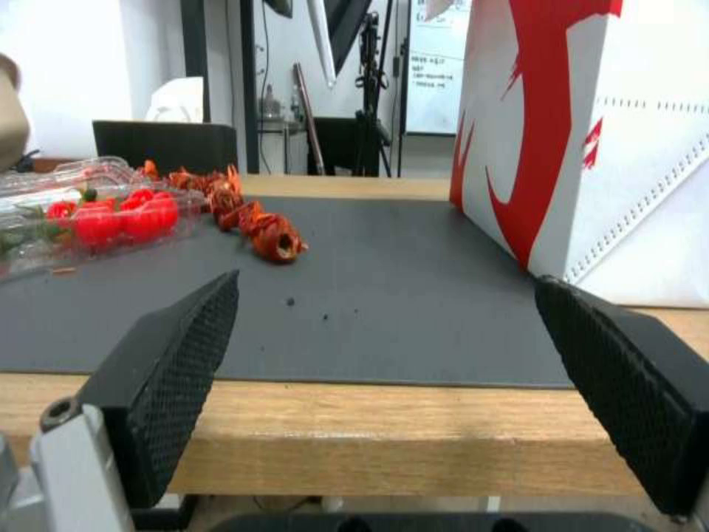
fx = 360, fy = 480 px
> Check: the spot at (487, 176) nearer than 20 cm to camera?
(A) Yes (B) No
B
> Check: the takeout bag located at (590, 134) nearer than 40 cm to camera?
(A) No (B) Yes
B
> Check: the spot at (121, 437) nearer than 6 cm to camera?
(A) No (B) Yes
A
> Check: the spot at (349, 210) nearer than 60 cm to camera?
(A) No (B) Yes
B
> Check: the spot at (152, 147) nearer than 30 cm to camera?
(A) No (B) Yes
A
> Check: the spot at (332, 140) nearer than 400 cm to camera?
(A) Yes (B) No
A
